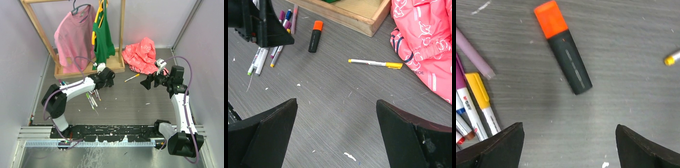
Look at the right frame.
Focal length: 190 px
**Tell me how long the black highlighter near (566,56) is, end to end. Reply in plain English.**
Roughly 0.105 m at its longest.

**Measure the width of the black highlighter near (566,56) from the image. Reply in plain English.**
0.027 m or so.

